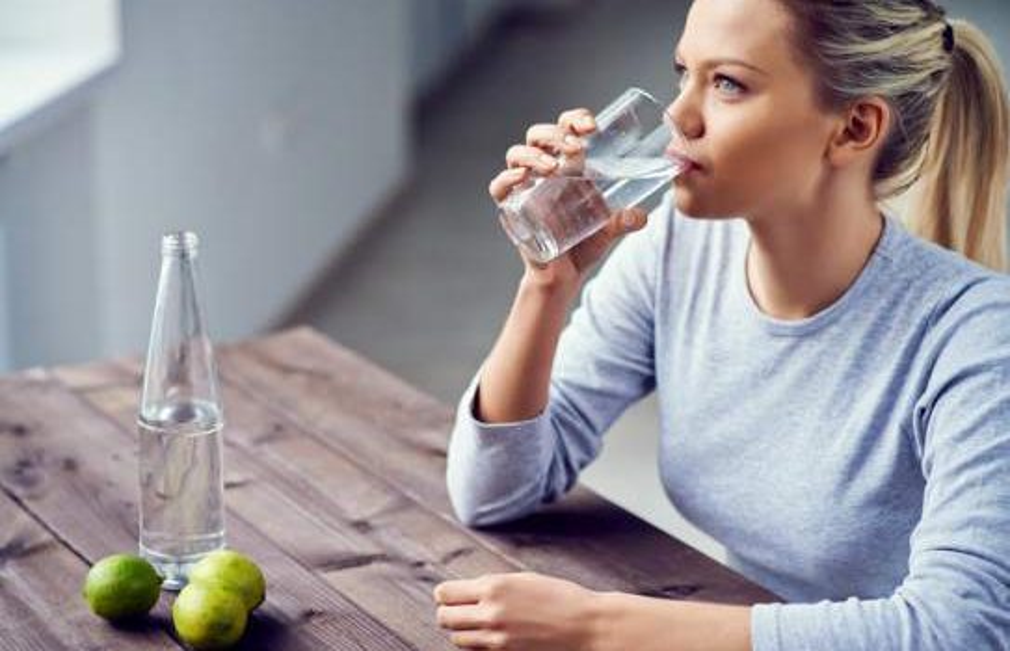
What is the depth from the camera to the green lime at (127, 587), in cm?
159.3
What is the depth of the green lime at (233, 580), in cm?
159.8
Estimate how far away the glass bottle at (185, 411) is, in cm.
169.3
